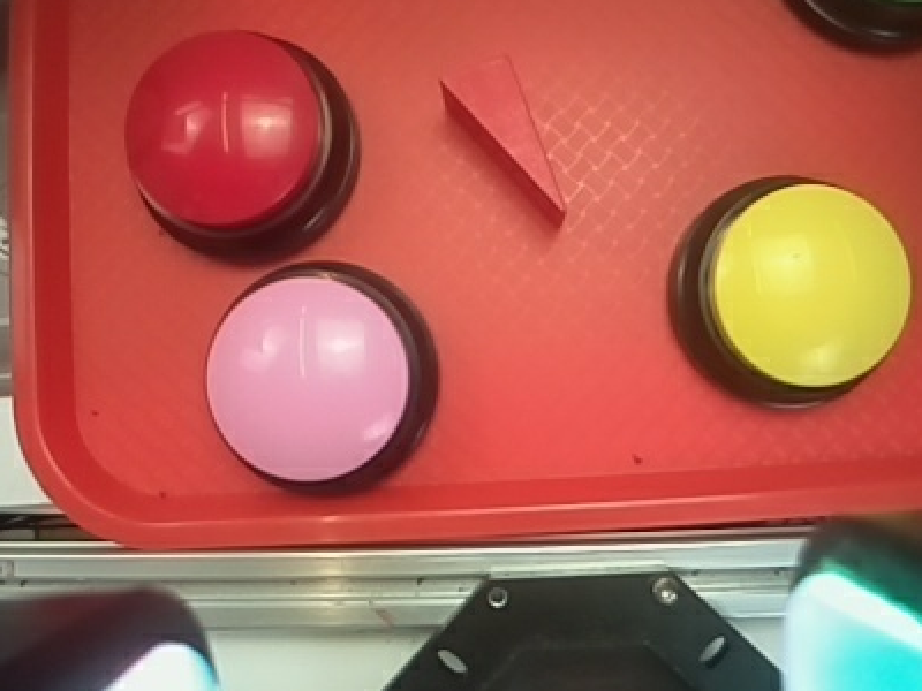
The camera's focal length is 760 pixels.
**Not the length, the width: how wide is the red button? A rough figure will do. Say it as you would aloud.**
seven centimetres

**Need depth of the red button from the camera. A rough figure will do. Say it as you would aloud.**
twenty-six centimetres

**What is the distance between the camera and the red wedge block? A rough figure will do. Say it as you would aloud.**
twenty-seven centimetres

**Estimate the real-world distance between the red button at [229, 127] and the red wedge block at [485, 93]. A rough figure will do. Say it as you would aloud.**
nine centimetres

